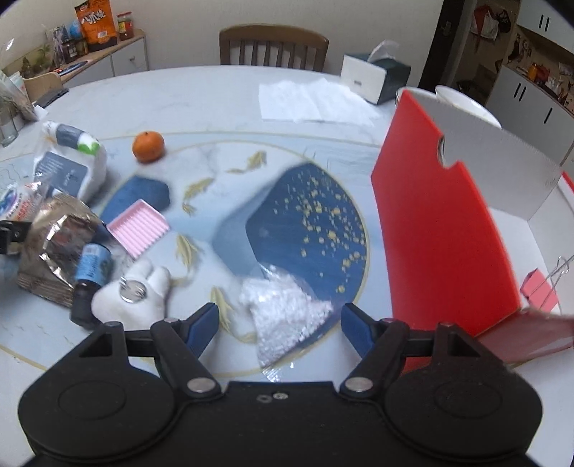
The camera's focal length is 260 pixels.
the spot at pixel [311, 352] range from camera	163 millimeters
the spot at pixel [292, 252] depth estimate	209 millimeters
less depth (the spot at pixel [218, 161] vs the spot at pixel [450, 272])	the spot at pixel [450, 272]
